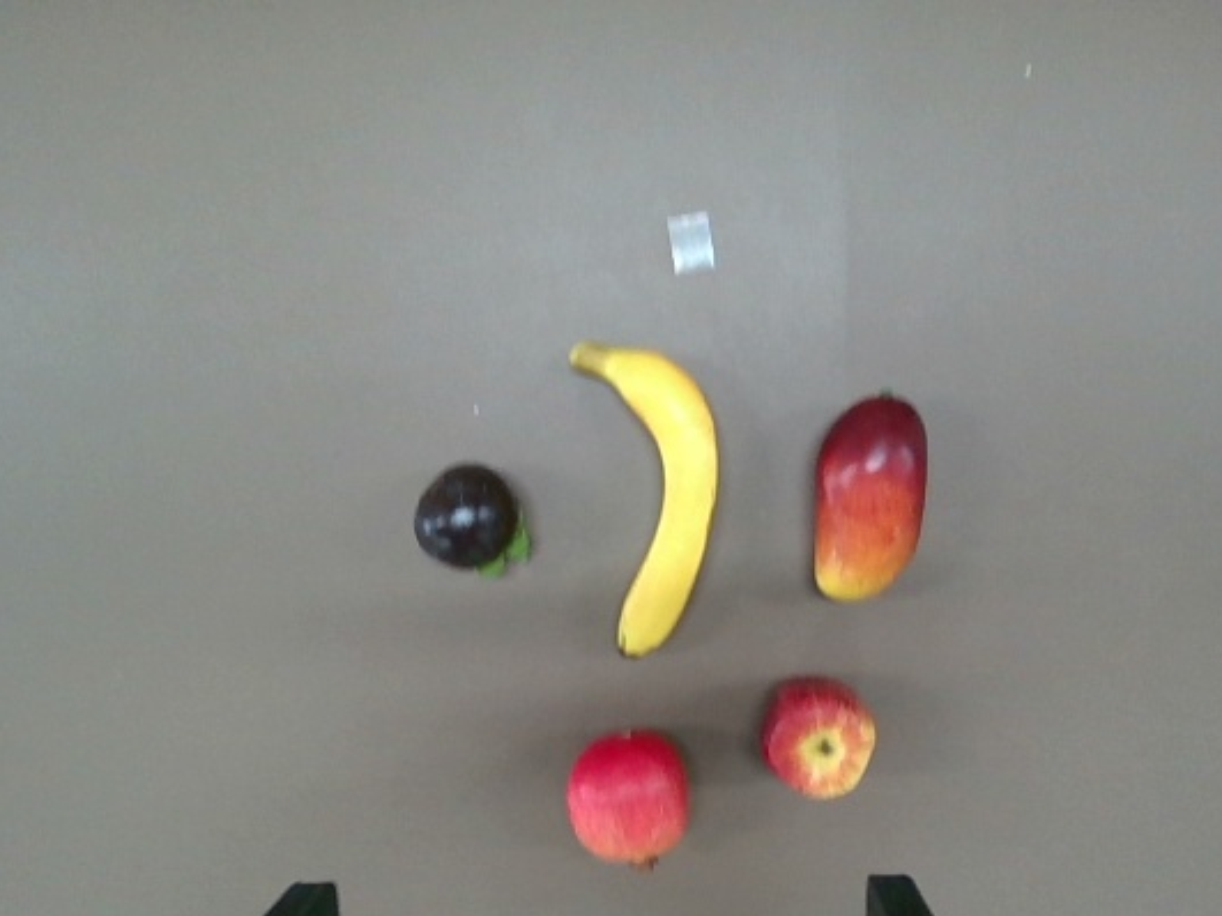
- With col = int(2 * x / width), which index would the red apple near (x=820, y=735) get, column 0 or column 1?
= column 1
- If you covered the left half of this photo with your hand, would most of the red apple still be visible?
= yes
